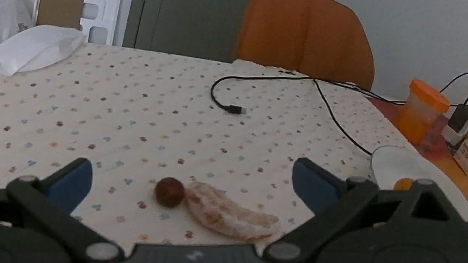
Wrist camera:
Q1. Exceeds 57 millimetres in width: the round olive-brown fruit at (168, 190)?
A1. no

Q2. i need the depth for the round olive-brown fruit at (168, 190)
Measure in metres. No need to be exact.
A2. 0.24 metres

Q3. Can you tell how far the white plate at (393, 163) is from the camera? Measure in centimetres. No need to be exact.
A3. 36 centimetres

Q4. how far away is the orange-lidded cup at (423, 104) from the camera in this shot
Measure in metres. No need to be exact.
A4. 0.48 metres

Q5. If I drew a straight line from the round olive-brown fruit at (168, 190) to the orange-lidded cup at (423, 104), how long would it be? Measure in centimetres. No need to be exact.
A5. 52 centimetres

